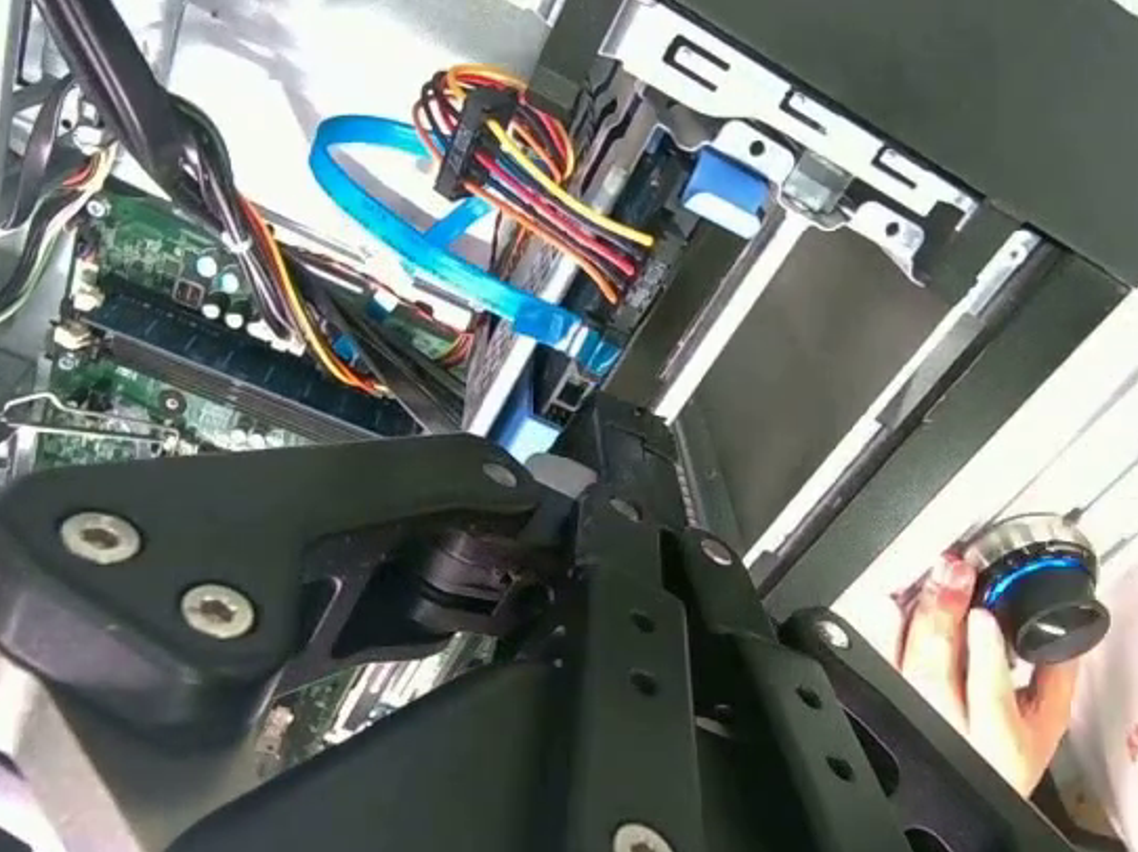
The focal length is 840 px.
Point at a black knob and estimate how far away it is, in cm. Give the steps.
Position in the image: (1036, 563)
Opposite edges: (1021, 516), (1053, 661)
Span in the image = √((1053 − 1021)² + (661 − 516)²) = 148 px
Real span ≈ 7.5 cm
Depth = focal length × real span / span in the image = 840 × 7.5 / 148 = 42.6 cm
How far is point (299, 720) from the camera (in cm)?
45.1
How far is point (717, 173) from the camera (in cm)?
17.4
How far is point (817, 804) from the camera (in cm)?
7.6
